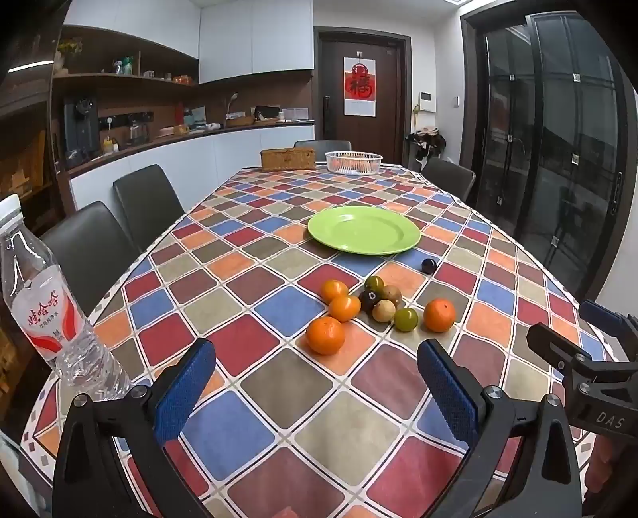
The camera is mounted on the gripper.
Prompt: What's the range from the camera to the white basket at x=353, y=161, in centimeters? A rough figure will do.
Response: 96 cm from the camera.

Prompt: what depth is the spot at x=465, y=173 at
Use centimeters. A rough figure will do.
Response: That's 73 cm.

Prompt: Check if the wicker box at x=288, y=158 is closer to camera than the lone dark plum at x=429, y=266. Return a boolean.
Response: False

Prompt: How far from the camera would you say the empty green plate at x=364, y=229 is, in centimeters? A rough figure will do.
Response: About 49 cm.

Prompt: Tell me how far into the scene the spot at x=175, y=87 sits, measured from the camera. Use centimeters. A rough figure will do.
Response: Around 137 cm.

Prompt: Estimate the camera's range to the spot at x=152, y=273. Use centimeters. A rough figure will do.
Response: That's 38 cm.

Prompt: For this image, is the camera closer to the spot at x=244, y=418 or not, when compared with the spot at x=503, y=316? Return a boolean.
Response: True

